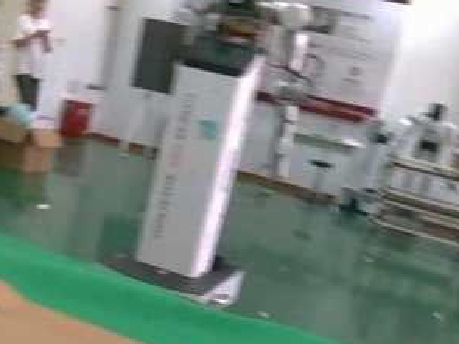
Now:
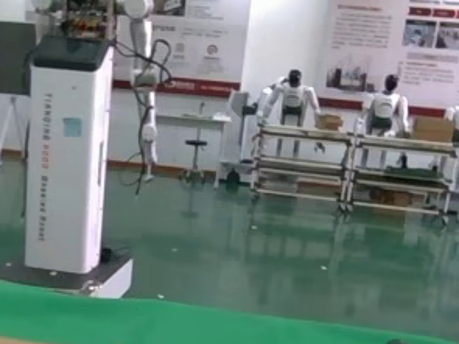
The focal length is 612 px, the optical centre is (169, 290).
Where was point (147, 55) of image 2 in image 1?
[295, 68]
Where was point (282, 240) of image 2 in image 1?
[393, 277]
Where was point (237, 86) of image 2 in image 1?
[373, 112]
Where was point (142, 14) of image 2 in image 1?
[297, 26]
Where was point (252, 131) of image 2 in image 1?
[382, 161]
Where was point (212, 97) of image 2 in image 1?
[345, 120]
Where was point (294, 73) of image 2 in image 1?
[438, 108]
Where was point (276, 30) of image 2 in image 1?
[426, 60]
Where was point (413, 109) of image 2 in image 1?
out of view
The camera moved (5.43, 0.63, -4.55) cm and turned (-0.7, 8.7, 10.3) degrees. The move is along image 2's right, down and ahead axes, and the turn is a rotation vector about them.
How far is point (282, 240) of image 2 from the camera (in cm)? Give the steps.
In image 1: (393, 277)
Lens distortion: small
With the camera's turn undone = (393, 277) rotated by (0.7, -8.7, -10.3) degrees = (287, 240)
Shift in x = 287 - 282 = 5 px, too small to triangulate
Depth ≈ 472.0 cm
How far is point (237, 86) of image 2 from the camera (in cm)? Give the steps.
In image 1: (373, 112)
Lens distortion: small
With the camera's turn undone = (373, 112) rotated by (0.7, -8.7, -10.3) degrees = (241, 86)
Shift in x = 241 - 237 = 4 px, too small to triangulate
Depth ≈ 638.3 cm
